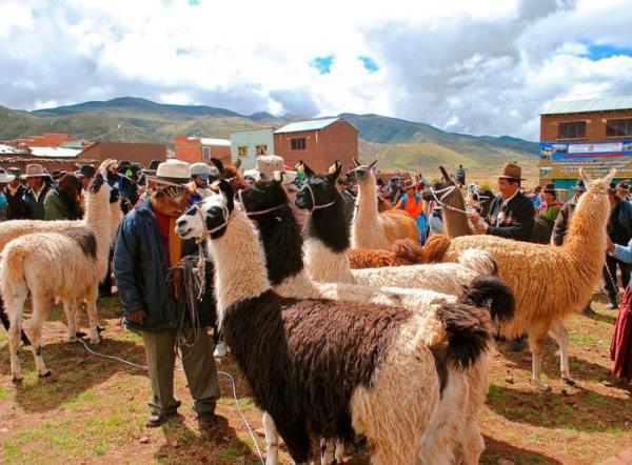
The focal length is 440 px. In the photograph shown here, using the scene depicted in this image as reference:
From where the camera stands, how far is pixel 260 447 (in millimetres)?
3482

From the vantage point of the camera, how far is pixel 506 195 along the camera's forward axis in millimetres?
5387

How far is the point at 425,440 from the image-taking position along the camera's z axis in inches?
90.7

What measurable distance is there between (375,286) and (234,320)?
4.35ft

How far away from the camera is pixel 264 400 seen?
2471mm

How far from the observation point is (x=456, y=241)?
470 cm

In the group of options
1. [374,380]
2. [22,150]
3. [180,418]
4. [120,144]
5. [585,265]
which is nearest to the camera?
[374,380]

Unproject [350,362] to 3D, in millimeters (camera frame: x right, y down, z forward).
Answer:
(161, 611, 2068)

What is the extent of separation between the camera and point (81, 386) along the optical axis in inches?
183

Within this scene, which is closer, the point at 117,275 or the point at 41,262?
the point at 117,275

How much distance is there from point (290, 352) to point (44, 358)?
457 cm

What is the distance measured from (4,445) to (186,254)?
206 centimetres

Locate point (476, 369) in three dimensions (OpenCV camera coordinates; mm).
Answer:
(957, 819, 2621)

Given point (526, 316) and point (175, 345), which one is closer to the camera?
point (175, 345)

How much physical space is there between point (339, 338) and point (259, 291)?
2.67ft

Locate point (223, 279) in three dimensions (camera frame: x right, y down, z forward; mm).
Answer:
(-600, 305, 2865)

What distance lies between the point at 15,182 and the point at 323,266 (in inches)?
317

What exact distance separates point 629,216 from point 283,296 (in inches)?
254

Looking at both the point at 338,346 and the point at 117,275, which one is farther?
the point at 117,275

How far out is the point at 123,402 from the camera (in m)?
4.25

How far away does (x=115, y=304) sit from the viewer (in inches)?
306

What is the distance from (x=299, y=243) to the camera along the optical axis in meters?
3.35

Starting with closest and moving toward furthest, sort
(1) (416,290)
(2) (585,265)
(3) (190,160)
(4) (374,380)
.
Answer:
(4) (374,380)
(1) (416,290)
(2) (585,265)
(3) (190,160)
